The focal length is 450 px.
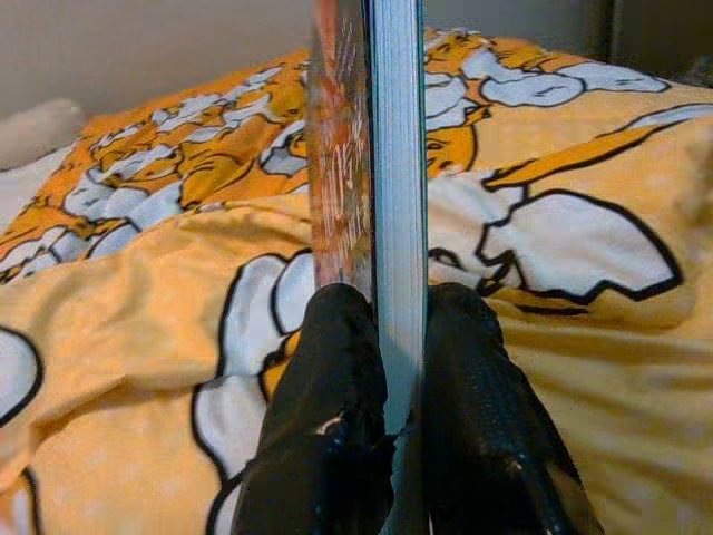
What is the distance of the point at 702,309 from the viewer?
10.03 inches

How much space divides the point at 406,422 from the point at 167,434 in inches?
9.59

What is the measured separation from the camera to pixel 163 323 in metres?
0.345

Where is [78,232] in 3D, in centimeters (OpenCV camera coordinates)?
(-35.2, -4.0, 57.1)

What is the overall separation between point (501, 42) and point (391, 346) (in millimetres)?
827

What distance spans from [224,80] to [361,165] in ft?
3.953

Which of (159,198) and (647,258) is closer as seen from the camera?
(647,258)

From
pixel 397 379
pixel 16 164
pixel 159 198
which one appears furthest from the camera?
pixel 16 164

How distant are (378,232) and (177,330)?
292mm

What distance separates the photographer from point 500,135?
47.7 centimetres

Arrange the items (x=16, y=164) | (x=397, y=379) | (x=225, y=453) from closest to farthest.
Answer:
1. (x=397, y=379)
2. (x=225, y=453)
3. (x=16, y=164)

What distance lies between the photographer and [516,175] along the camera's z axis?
0.342 meters

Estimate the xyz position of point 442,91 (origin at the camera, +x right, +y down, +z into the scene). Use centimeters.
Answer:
(12.4, -24.3, 63.6)

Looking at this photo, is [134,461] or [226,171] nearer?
[134,461]

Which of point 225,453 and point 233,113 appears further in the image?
point 233,113

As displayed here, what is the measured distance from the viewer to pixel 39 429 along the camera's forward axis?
29.8cm

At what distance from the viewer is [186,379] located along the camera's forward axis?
296 millimetres

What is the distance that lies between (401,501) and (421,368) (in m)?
0.022

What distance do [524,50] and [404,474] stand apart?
0.769 meters

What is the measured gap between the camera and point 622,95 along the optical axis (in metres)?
0.473

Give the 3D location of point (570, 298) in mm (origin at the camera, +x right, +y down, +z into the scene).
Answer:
(129, 21, 268)

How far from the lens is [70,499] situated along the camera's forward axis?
0.847 feet

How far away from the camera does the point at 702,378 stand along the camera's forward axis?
0.241 m
